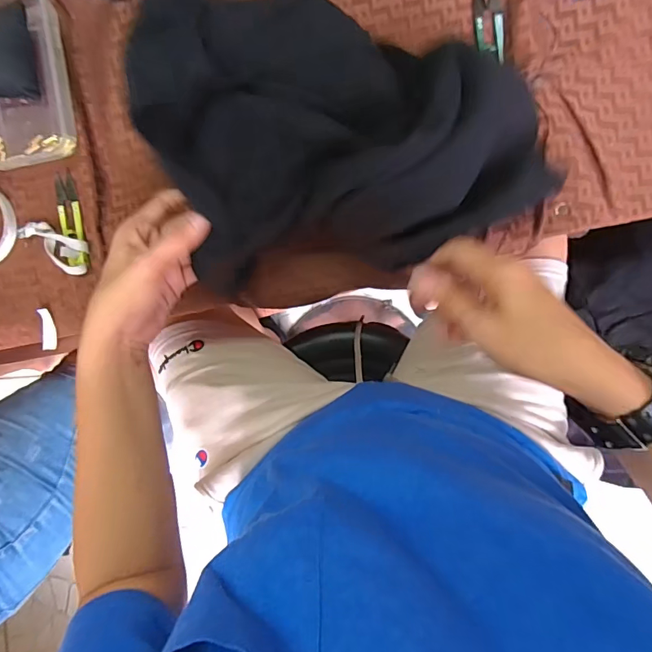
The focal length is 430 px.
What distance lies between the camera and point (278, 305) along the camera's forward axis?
0.445 m

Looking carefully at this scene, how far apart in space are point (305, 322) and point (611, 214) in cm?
74.5

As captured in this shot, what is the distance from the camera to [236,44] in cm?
30.8

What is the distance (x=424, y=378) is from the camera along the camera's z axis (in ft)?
1.745

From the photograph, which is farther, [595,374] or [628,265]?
[628,265]

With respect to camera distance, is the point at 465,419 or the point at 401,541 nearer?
the point at 401,541

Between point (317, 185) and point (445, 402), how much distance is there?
28.4cm

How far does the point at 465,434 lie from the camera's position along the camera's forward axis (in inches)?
16.09

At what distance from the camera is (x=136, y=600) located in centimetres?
30.6

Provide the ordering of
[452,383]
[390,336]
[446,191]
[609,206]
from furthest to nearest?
[390,336]
[452,383]
[609,206]
[446,191]

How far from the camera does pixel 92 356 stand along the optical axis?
307 millimetres

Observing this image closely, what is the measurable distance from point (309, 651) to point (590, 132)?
46.4 cm

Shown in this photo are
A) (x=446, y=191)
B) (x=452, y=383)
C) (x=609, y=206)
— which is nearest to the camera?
(x=446, y=191)

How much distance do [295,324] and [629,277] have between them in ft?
2.279

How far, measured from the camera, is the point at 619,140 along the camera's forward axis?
0.414m

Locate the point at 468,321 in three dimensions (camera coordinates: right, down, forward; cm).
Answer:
(9.7, -0.3, 30.9)

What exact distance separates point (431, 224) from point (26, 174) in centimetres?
40.4

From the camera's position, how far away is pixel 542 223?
417mm

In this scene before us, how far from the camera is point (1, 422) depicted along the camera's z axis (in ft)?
1.919

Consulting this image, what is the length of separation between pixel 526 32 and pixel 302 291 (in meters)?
0.308

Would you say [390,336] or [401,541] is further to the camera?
[390,336]

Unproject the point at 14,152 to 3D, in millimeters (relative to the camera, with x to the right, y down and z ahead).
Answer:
(-321, -179, 416)

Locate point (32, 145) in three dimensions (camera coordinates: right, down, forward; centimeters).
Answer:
(-30.1, -18.5, 41.5)
